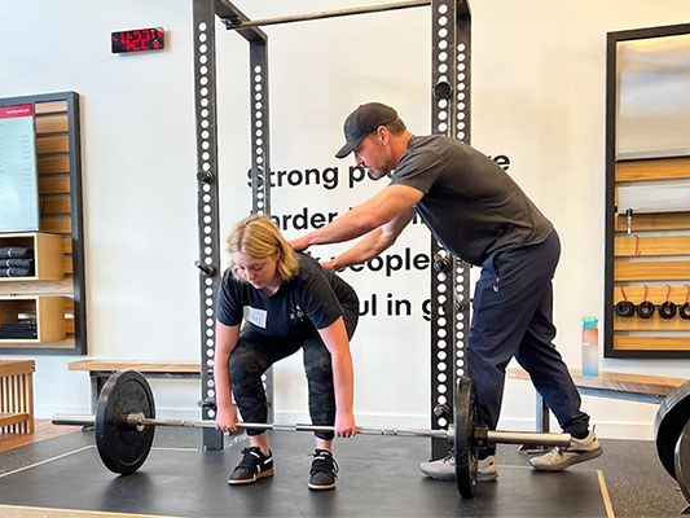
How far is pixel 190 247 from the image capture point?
404cm

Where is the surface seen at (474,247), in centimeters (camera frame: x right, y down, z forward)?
(47, -4, 219)

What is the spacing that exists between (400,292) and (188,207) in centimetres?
152

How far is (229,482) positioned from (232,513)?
0.31 metres

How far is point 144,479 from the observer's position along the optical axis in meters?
2.29

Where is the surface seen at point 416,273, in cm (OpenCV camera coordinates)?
(43, 9, 368)

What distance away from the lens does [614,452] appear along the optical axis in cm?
309

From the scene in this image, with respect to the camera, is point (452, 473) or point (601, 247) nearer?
point (452, 473)

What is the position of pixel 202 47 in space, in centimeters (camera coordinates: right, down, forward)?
(-65, -97, 279)

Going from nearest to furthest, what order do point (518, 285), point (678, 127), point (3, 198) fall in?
point (518, 285)
point (678, 127)
point (3, 198)

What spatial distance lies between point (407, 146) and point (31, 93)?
329cm

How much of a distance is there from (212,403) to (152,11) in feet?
9.08

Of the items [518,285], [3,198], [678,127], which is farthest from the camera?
[3,198]

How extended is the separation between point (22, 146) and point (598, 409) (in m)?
3.99

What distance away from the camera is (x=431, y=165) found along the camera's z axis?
2.03 m

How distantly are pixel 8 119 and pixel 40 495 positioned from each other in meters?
2.91

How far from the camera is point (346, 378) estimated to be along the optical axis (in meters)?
2.05

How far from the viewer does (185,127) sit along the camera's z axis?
13.3 feet

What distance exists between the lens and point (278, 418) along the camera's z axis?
12.8ft

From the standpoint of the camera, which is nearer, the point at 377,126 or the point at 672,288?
the point at 377,126

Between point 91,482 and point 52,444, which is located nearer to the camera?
point 91,482

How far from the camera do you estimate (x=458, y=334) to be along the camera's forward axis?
286 cm

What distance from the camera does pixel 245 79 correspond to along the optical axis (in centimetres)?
392
